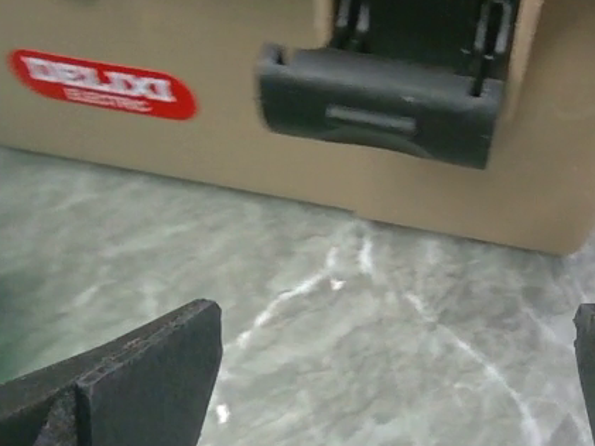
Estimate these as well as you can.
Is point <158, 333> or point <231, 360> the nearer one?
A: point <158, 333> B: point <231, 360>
A
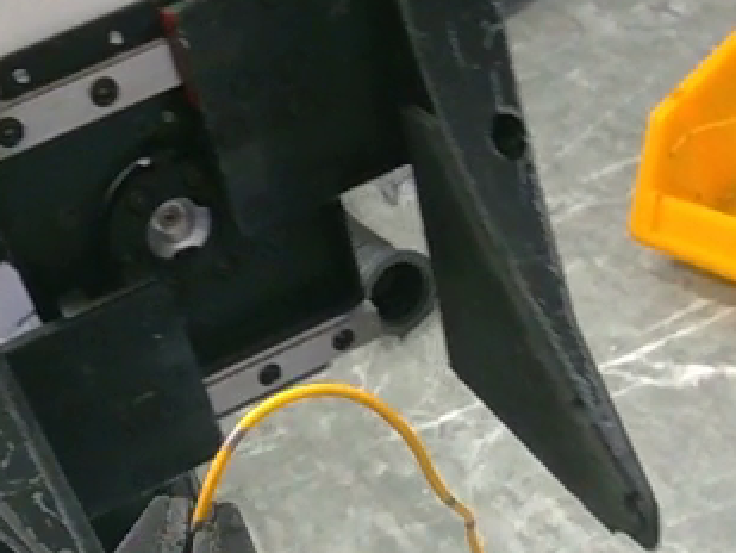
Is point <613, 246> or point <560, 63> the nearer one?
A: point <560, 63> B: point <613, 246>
B
